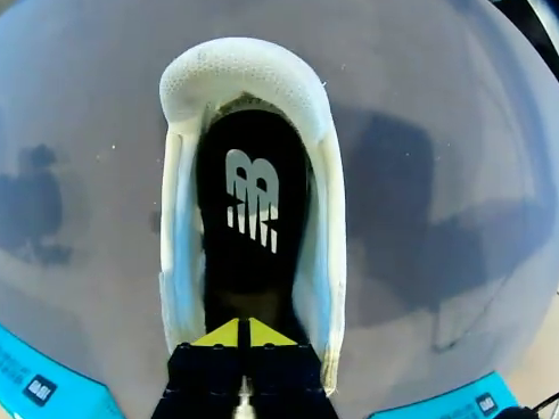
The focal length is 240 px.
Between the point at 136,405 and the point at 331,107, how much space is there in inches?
17.73

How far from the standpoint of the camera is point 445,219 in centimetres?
18.6

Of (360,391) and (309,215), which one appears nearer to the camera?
(309,215)

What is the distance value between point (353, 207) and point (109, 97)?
0.217 metres

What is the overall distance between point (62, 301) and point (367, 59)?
15.65 inches

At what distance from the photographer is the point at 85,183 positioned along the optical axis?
16.0 cm

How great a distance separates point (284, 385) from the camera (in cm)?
6.1

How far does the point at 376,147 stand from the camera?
0.170 m

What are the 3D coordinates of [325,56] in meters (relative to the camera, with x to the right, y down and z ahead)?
(0.038, -0.116, 0.154)

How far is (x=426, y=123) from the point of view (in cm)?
16.8

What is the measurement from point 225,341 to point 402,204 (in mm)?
166

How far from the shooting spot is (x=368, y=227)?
0.182 m

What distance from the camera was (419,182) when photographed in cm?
17.8

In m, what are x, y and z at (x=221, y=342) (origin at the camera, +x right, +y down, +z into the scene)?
(-0.021, 0.052, 0.081)

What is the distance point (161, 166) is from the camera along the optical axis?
0.163 metres

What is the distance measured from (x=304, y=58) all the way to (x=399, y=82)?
79 millimetres

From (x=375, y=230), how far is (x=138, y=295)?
21.5cm

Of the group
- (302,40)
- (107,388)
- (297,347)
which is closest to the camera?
(297,347)

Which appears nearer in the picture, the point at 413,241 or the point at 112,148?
the point at 112,148

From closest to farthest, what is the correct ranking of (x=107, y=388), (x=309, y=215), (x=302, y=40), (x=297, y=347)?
(x=297, y=347)
(x=309, y=215)
(x=302, y=40)
(x=107, y=388)

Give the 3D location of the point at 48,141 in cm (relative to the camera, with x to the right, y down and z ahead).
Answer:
(-22.1, -7.5, 14.7)

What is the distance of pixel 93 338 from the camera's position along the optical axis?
0.194 m

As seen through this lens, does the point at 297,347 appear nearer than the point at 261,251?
Yes
